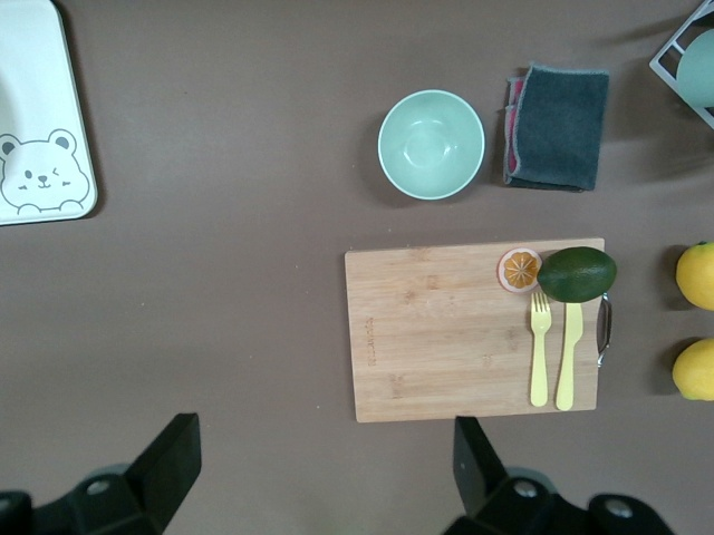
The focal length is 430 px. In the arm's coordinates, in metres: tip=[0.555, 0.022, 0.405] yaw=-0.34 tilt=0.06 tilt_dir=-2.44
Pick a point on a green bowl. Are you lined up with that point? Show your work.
Green bowl: pixel (430, 147)
Where the gripper would land: (357, 264)
Gap right in the picture ≈ 0.090 m
Gap up in the picture ≈ 0.144 m
Picture right, in the arm's axes = (cos(yaw), sin(yaw)) = (cos(-0.34), sin(-0.34)) = (0.943, -0.333)
Picture up, in the arm's axes = (-sin(yaw), cos(yaw)) = (0.333, 0.943)
Move = gap right × picture right + gap up × picture up = 0.090 × (0.943, -0.333) + 0.144 × (0.333, 0.943) = (0.133, 0.106) m
Goal = tip + move = (0.555, 0.022) + (0.133, 0.106) = (0.688, 0.128) m
Length of the move = √(0.133² + 0.106²) = 0.170 m
Lined up (within 0.02 m)? 0.170 ≥ 0.02, so no
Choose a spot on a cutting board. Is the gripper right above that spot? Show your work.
Cutting board: pixel (442, 339)
Where the gripper would land: (357, 264)
Gap right in the picture ≈ 0.111 m
Gap up in the picture ≈ -0.101 m
Picture right, in the arm's axes = (cos(yaw), sin(yaw)) = (cos(-0.34), sin(-0.34)) = (0.943, -0.333)
Picture up, in the arm's axes = (-sin(yaw), cos(yaw)) = (0.333, 0.943)
Move = gap right × picture right + gap up × picture up = 0.111 × (0.943, -0.333) + (-0.101) × (0.333, 0.943) = (0.071, -0.132) m
Goal = tip + move = (0.555, 0.022) + (0.071, -0.132) = (0.626, -0.110) m
Length of the move = √(0.071² + (-0.132)²) = 0.150 m
Lined up (within 0.02 m)? 0.150 ≥ 0.02, so no
